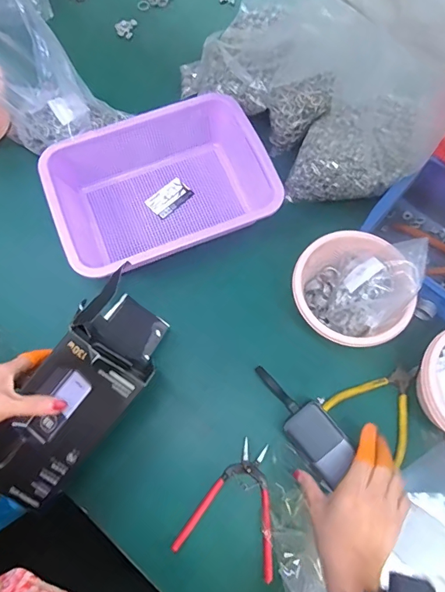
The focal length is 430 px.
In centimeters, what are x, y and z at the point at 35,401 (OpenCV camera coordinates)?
(-19.2, 10.9, 44.0)

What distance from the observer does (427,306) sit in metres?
0.593

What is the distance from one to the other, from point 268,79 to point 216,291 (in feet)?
1.109

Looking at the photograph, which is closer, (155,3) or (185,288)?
(185,288)

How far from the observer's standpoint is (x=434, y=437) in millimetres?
556

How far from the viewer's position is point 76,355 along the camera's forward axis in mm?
449

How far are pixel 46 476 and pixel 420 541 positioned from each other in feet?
1.405

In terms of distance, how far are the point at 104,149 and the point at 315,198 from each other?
1.094ft

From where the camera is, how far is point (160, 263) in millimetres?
643

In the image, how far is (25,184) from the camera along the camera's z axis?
0.650 m

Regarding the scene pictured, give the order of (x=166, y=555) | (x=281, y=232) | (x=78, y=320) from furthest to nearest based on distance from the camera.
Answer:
(x=281, y=232) > (x=166, y=555) > (x=78, y=320)

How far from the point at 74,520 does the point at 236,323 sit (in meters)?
0.418

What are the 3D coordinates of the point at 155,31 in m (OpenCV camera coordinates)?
(-0.125, -0.496, 0.798)

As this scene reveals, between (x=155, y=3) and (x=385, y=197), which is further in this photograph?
(x=155, y=3)

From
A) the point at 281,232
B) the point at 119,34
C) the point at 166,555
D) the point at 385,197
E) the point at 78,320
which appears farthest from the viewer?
the point at 119,34

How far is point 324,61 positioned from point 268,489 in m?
0.598

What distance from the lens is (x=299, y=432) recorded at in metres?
0.513

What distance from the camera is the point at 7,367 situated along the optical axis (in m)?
0.460

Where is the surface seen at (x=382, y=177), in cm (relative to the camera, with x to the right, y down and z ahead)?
(22.7, -16.9, 60.4)

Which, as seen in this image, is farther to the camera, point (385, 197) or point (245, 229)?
point (245, 229)

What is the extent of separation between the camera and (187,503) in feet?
1.823

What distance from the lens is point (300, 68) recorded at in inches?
25.27

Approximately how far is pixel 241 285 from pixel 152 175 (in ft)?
0.757
